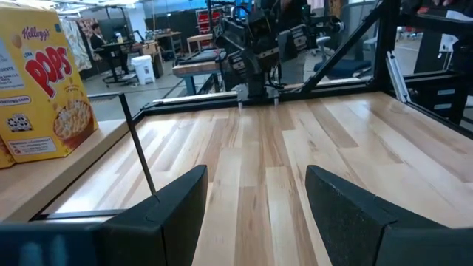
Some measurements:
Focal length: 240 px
Input: What's the horizontal offset of the yellow box located at (48, 123) from the tool tip in this view? [cm] Count left as positive.
Output: 16.8
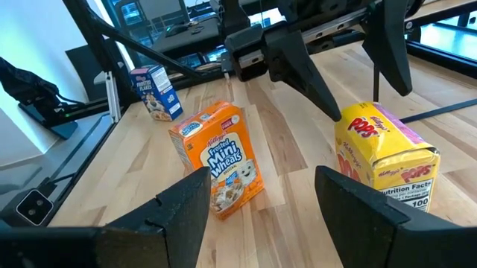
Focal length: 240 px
Input: What's the horizontal offset of the yellow cereal box located at (386, 156) from the tool tip in this view? [cm] Use signs: + is left.
Output: -8.0
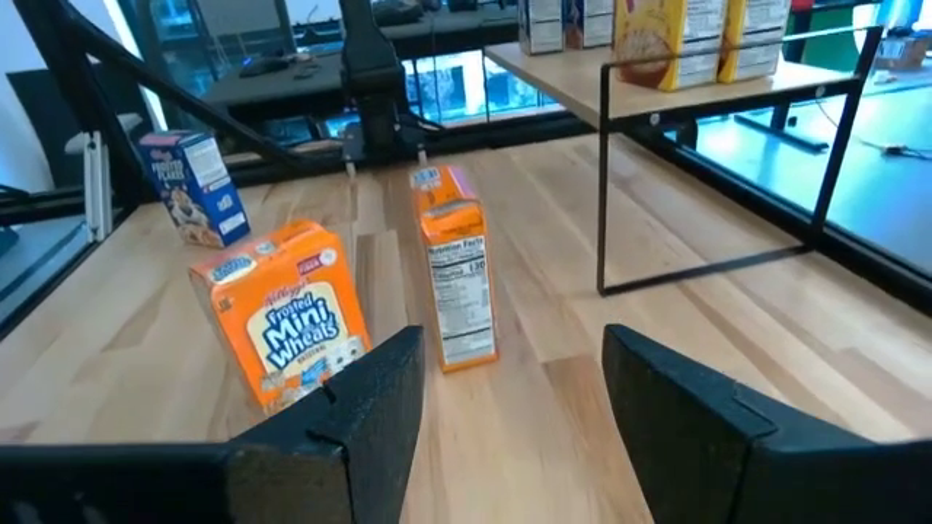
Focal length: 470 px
Input: What's the horizontal offset of the yellow box located at (765, 22) from the tool tip in this view? [cm] Positive means left.
Output: -19.7
